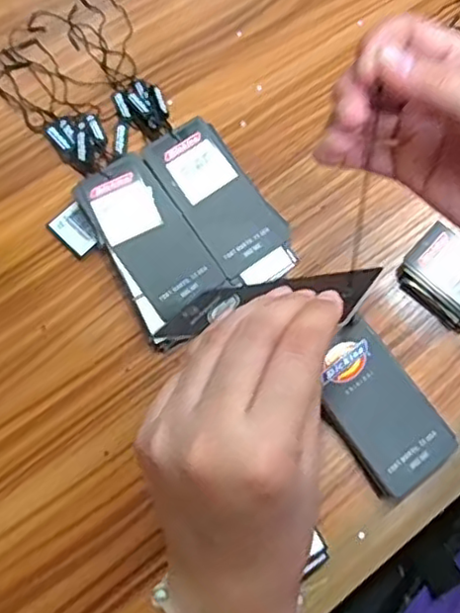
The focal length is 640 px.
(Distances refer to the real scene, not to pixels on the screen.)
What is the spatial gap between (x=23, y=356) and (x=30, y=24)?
26.7 centimetres

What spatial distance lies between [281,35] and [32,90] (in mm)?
200

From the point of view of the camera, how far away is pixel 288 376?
0.736 ft

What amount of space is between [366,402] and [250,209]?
149 millimetres

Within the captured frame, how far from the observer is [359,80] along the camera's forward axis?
23.4cm

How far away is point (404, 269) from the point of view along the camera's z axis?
423 mm

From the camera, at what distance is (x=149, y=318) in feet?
1.40

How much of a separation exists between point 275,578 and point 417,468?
0.17 metres

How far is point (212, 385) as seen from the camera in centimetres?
23.1

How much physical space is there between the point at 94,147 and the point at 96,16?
12.5 centimetres

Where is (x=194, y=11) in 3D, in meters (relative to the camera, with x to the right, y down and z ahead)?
(-0.030, -0.245, 0.503)

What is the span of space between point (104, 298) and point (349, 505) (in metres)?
0.20

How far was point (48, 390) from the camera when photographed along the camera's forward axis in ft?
1.44

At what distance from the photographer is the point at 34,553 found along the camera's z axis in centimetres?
41.9

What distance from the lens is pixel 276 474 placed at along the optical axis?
0.22 metres

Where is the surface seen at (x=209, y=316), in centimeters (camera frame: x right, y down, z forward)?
(-0.9, 0.3, 31.3)

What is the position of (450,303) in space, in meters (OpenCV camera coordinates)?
(0.146, -0.003, 0.413)

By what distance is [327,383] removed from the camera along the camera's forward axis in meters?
0.40
